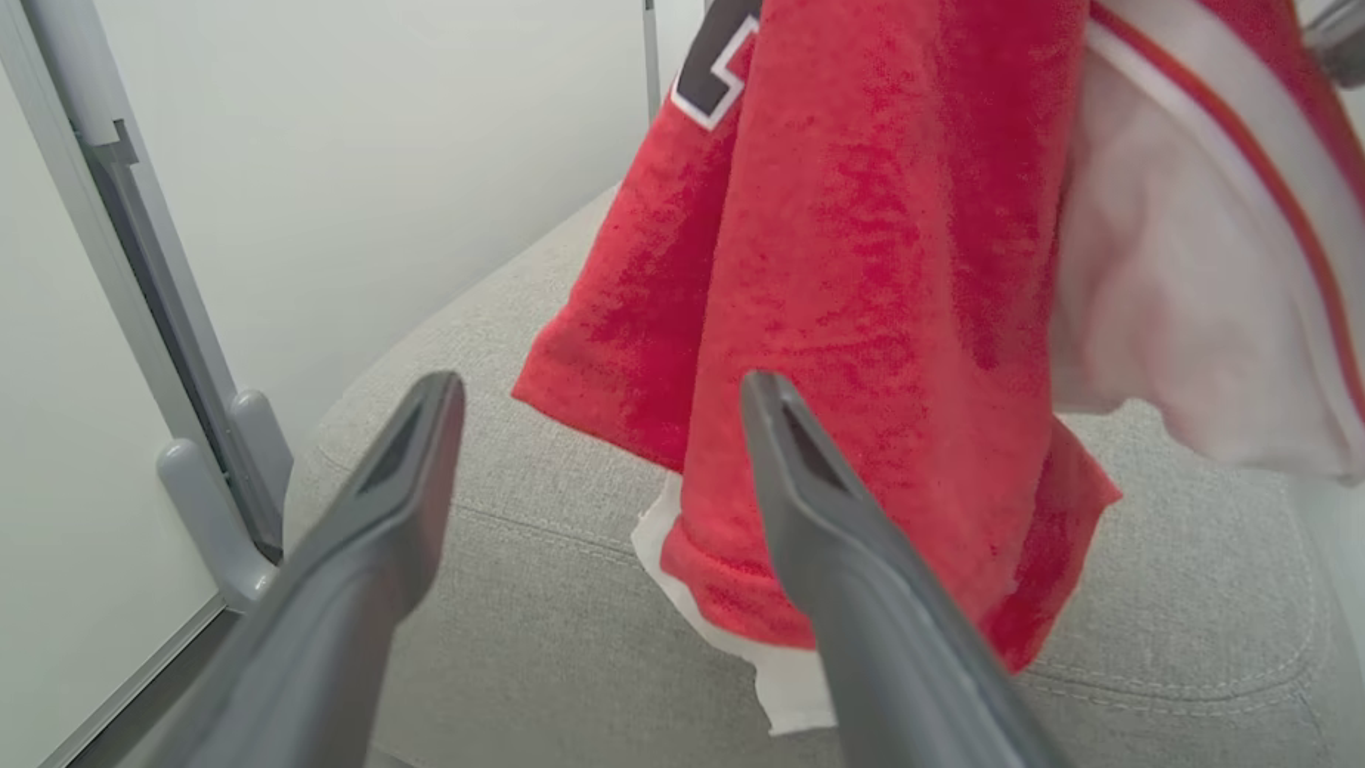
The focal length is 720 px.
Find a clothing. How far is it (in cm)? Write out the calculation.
Pixel: (997, 203)
Endpoints: (577, 427), (1297, 38)
Span in the image = sqrt((1297 - 577)^2 + (427 - 38)^2) = 818 px
Physical span ≈ 17.5 cm
Depth = focal length * physical span / span in the image = 720 * 17.5 / 818 = 15.4 cm
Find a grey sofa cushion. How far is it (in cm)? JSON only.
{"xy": [570, 708], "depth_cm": 35.3}
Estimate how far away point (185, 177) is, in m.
0.597
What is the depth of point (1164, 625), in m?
0.262
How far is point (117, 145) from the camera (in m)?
0.544
